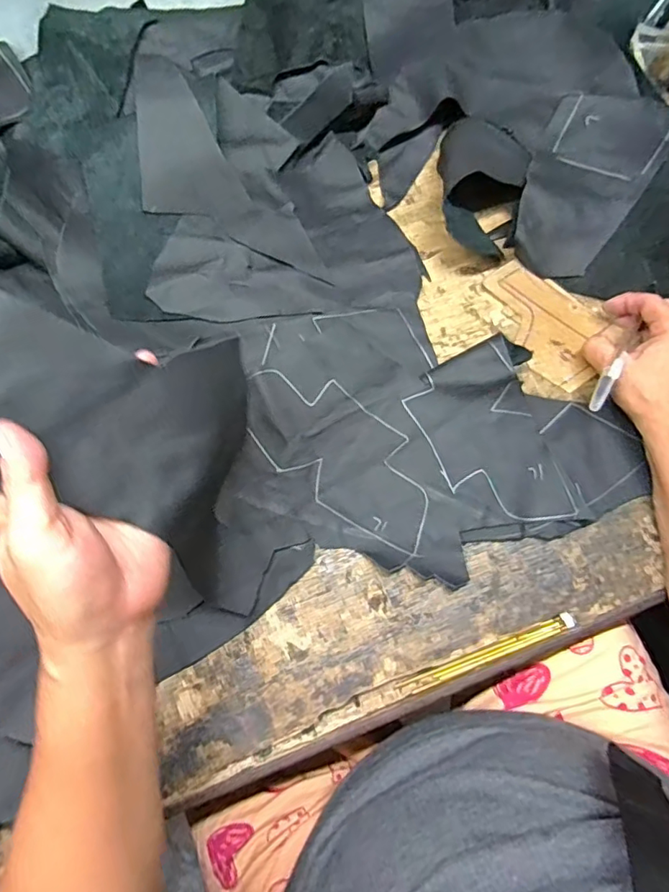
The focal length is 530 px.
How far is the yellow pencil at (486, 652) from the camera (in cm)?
39.2
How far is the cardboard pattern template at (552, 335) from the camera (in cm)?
46.3
